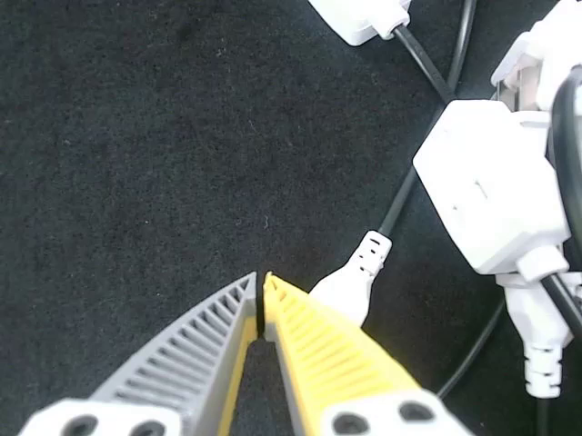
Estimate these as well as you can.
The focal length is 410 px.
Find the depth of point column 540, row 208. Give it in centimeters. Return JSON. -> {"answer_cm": 10.3}
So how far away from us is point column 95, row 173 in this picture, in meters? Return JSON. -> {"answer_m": 0.164}
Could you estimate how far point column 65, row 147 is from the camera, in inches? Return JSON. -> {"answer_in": 6.6}
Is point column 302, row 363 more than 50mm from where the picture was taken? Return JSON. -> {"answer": true}
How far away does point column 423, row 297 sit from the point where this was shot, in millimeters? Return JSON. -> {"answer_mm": 142}
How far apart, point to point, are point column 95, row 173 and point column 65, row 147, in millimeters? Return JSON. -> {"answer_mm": 18}
